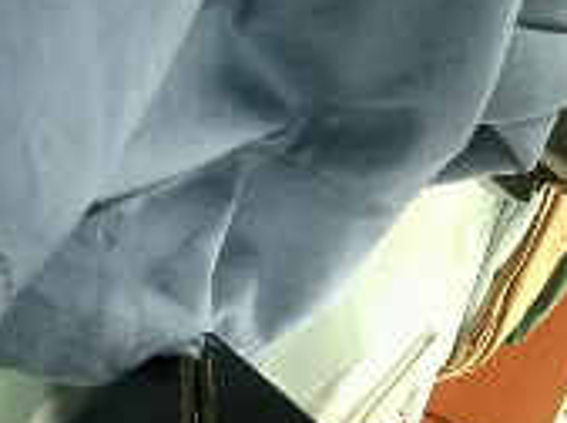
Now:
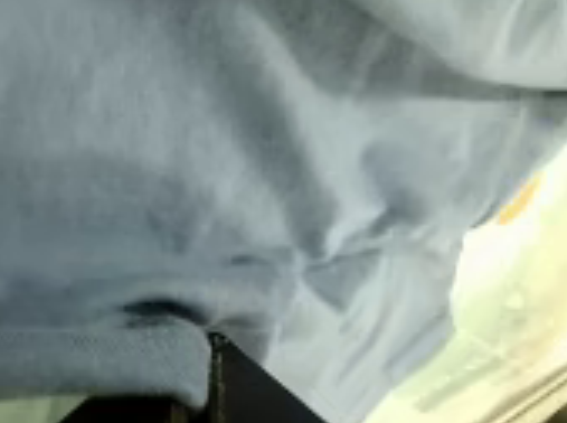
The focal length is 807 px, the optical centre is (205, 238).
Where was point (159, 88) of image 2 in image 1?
out of view
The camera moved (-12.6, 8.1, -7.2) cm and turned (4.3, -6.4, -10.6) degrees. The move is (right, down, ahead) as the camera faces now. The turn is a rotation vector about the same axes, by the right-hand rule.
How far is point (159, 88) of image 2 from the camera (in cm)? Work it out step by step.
In image 1: out of view, so can't triangulate
Estimated depth ≈ 16.4 cm
